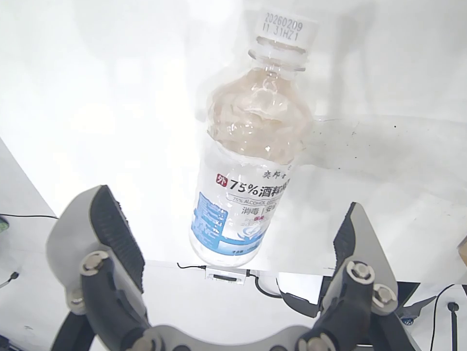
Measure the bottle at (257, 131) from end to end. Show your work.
True size: about 16.5 cm
Edge pixels: (236, 266), (277, 11)
Size in the image = sqrt((277 - 236)^2 + (266 - 11)^2) = 258 px
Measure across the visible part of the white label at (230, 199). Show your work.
True size: about 5.4 cm
Edge pixels: (197, 189), (273, 214)
Size in the image = sqrt((273 - 197)^2 + (214 - 189)^2) = 80 px
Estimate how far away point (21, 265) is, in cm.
178.5
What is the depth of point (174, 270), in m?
1.512
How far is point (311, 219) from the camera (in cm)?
23.5
